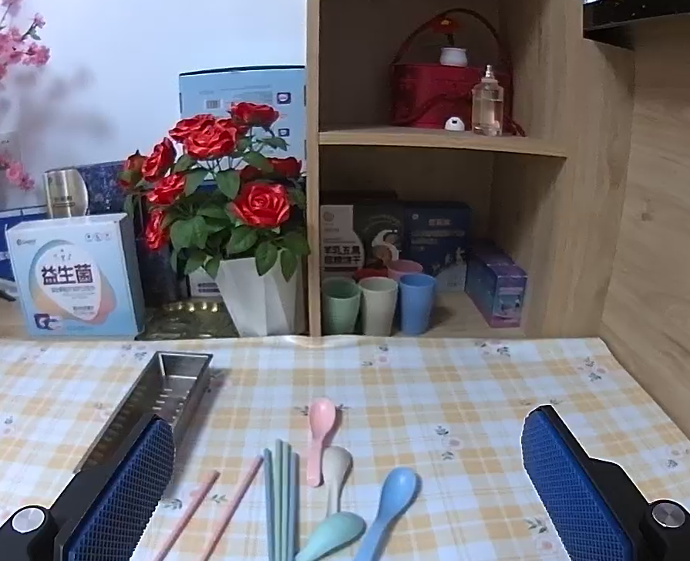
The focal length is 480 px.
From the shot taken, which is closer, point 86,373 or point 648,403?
point 648,403

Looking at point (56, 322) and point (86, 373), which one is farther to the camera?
point (56, 322)

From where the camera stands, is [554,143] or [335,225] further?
[335,225]

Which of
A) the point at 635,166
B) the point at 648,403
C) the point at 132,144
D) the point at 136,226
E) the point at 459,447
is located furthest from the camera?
the point at 132,144

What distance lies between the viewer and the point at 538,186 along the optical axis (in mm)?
834

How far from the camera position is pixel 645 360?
674 millimetres

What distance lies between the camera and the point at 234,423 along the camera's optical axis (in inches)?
23.98

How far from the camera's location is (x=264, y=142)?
721 mm

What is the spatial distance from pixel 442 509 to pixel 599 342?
20.55 inches

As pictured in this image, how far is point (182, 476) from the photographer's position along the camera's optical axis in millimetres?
508

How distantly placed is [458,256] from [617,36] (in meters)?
0.599

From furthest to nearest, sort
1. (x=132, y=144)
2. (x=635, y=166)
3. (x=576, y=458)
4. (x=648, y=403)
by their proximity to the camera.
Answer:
(x=132, y=144) → (x=635, y=166) → (x=648, y=403) → (x=576, y=458)

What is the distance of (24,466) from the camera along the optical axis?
0.483 meters

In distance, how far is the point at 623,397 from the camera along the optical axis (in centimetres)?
65.2

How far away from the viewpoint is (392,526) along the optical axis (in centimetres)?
45.0

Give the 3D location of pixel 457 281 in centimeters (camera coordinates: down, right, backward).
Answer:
(0.1, 26.2, -109.0)

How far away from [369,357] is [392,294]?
0.133m

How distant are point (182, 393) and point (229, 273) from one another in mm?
210

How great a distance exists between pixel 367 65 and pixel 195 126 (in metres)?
0.452

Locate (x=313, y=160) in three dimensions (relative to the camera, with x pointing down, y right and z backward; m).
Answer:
(-0.178, -0.047, -0.696)

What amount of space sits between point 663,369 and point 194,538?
0.705 m

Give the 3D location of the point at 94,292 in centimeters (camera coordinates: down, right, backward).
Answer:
(2.0, -49.2, -84.6)

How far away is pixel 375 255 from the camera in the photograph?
38.54 inches
